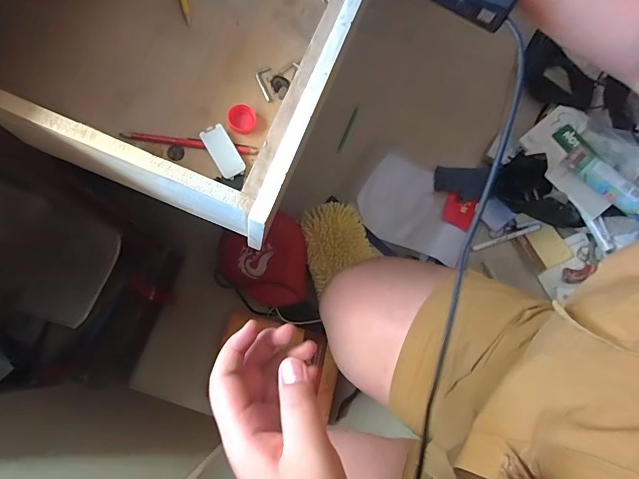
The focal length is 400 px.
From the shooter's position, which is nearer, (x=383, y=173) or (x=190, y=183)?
(x=190, y=183)

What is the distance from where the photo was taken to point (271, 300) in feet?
2.71

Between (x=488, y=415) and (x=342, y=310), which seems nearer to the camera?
(x=488, y=415)

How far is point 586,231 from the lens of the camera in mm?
881

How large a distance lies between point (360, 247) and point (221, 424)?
616mm

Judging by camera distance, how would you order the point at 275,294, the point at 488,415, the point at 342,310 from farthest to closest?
the point at 275,294
the point at 342,310
the point at 488,415

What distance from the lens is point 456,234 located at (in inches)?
35.77

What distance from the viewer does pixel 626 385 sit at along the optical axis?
212mm

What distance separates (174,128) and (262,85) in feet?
0.38

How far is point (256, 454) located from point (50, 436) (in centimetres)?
35.0

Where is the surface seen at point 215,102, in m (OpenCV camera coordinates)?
(-0.121, -0.160, 0.466)

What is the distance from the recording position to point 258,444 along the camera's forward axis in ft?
0.79

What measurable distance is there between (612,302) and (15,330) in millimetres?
855

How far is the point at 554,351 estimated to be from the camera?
0.878 feet

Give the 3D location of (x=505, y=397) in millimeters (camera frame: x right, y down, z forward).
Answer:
(142, 120, 304)

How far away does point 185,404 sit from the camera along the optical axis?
75.1 cm

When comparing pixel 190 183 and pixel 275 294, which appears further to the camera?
pixel 275 294

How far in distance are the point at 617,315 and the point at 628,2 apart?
9.06 inches

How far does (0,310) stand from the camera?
2.413 feet

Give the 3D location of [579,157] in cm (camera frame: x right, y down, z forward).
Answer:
(58.2, -18.4, 89.4)

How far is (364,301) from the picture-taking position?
585 mm

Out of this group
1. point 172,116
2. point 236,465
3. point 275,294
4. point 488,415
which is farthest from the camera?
point 275,294

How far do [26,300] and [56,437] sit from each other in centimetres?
30.3
